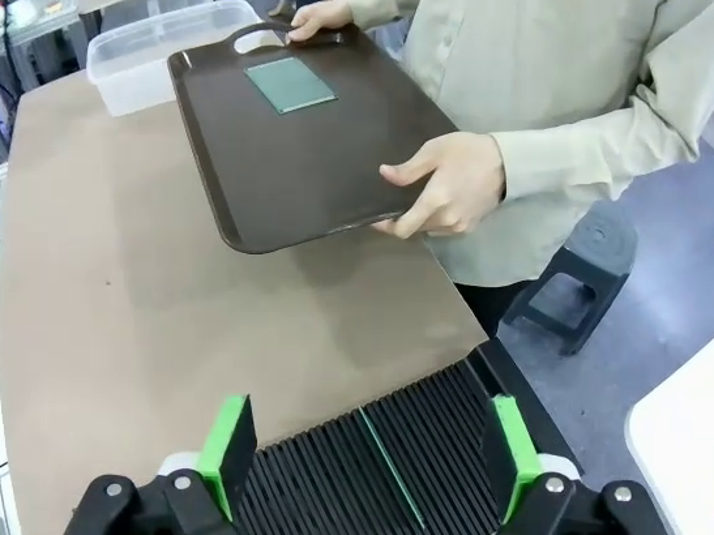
How far is it from the spot at column 119, row 226 over to the rack at column 334, row 488?
Answer:
roughly 18 in
Compare the depth of the spot at column 668, row 336 and the rack at column 334, row 488; which is closer to the camera?
Answer:
the rack at column 334, row 488
How far from the camera would you say the spot at column 119, row 226 is?
Answer:
roughly 24 in
Measure the straight-line distance from the spot at column 668, row 336 to the PCB at column 290, row 82.
Answer:
roughly 68 in
How far is the PCB at column 290, row 82 from where the picture was taken?
Answer:
roughly 23 in
Say the depth of the spot at column 381, row 471.
Answer:
roughly 17 in
The spot at column 379, row 217 is how far from the spot at column 431, row 420?
Answer:
roughly 8 in
